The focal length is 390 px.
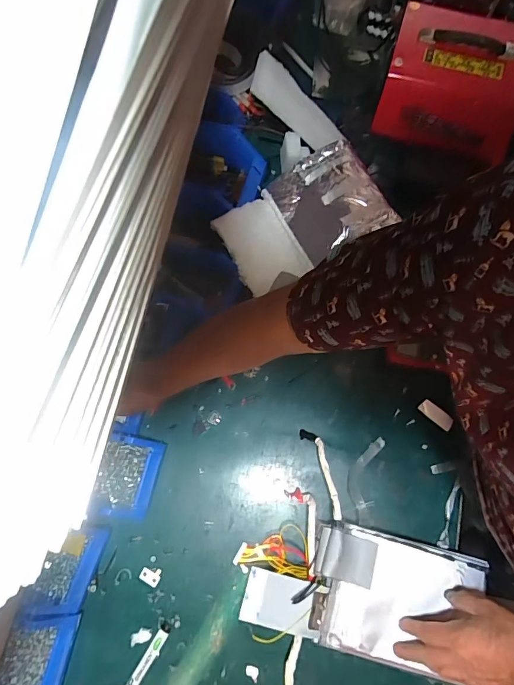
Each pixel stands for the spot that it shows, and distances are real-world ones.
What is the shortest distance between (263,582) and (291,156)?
2.485 feet

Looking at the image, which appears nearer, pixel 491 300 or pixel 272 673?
pixel 491 300

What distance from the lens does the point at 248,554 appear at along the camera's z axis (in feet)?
2.058

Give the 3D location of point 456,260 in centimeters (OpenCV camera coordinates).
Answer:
(12.3, -5.0, 23.6)

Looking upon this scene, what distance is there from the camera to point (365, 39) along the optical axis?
100.6 cm

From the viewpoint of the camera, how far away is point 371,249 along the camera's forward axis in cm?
31.4

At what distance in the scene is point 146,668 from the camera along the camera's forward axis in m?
0.574

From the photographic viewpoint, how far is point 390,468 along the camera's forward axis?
66.1 centimetres

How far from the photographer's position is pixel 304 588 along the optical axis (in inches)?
21.64

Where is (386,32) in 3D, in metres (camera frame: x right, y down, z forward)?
(0.330, -0.788, 0.987)

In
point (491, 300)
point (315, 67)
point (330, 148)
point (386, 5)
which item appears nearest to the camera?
point (491, 300)

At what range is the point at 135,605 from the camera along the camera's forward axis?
61.0 centimetres

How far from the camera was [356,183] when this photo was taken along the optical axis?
0.736 metres

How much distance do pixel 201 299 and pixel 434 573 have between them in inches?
23.41

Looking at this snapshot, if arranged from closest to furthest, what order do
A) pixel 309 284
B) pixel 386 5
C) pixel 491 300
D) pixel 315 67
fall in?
pixel 491 300 < pixel 309 284 < pixel 315 67 < pixel 386 5

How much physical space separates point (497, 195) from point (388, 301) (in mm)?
103

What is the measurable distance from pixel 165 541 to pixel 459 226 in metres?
0.621

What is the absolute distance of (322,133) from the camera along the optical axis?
0.804 meters

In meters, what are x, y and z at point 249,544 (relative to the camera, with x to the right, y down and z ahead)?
(-0.012, 0.328, 0.636)

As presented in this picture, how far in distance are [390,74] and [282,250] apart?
405 millimetres

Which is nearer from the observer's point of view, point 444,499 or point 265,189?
point 444,499

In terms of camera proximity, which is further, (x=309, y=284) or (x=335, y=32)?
(x=335, y=32)

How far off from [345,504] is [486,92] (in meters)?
0.824
